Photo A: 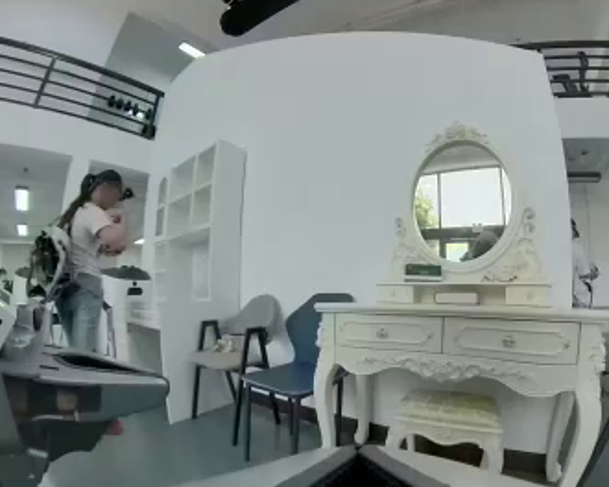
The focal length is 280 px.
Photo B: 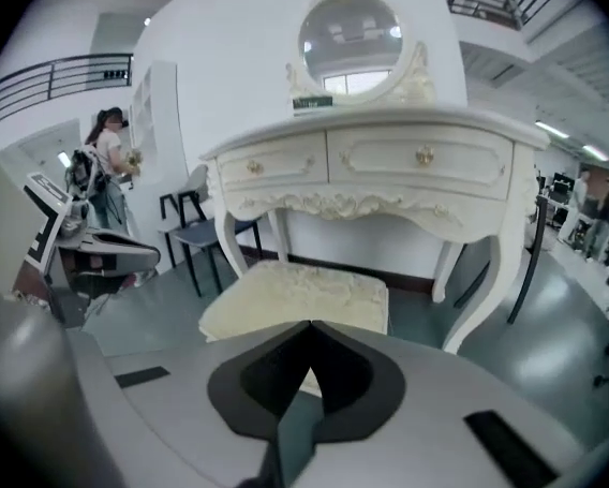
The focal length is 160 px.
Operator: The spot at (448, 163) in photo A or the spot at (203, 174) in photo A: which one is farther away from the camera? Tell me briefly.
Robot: I think the spot at (203, 174) in photo A.
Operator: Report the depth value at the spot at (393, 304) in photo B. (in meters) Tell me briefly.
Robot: That's 0.7 m.
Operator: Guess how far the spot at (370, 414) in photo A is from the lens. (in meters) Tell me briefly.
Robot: It's roughly 1.2 m from the lens.
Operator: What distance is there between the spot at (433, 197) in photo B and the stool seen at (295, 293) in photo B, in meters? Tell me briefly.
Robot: I'd say 0.3 m.
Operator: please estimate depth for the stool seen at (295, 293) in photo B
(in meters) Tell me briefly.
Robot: Estimated at 0.3 m.
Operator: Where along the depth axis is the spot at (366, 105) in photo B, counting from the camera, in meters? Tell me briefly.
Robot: About 0.2 m from the camera.
